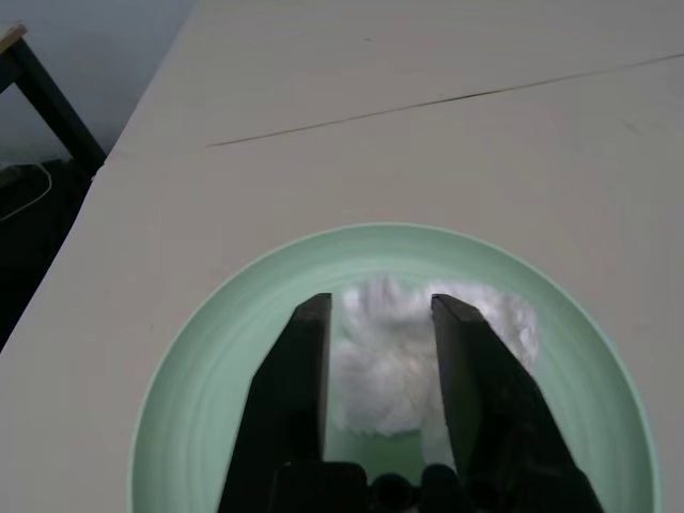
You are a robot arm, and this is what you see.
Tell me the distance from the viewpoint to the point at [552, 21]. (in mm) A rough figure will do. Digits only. 406
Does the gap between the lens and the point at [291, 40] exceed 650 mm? no
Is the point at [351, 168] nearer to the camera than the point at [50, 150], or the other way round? point at [351, 168]
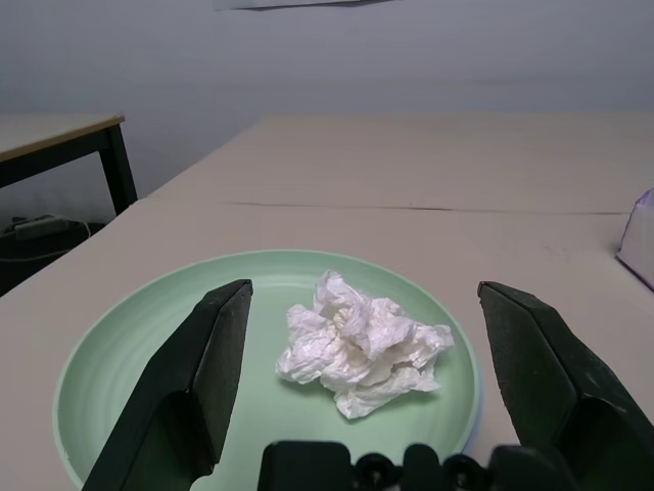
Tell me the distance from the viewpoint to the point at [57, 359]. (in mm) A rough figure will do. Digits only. 236
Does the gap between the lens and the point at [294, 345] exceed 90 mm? yes
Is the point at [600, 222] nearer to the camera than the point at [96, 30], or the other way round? point at [600, 222]
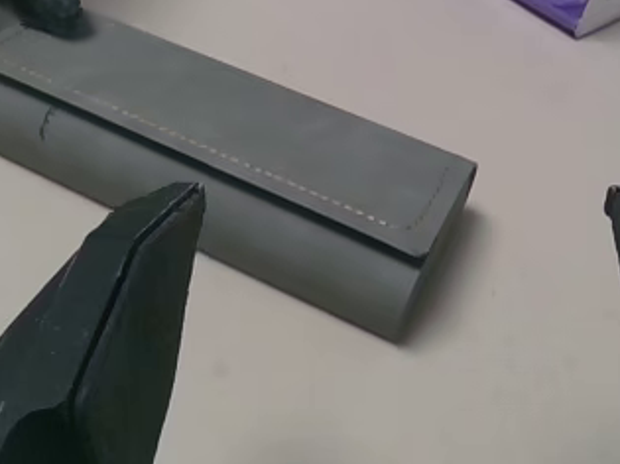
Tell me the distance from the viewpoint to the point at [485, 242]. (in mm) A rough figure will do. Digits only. 243
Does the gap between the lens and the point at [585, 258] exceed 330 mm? no
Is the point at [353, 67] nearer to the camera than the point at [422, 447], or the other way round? point at [422, 447]
